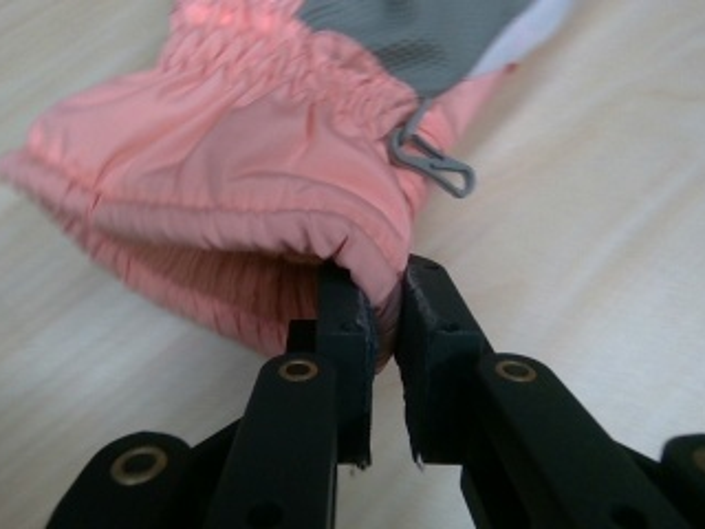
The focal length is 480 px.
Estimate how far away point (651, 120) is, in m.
0.15
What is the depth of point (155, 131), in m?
0.12
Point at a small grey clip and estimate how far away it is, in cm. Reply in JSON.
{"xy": [432, 164], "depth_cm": 12.8}
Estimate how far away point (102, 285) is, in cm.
14.0
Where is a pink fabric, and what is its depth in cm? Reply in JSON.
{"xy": [258, 192], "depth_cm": 10.3}
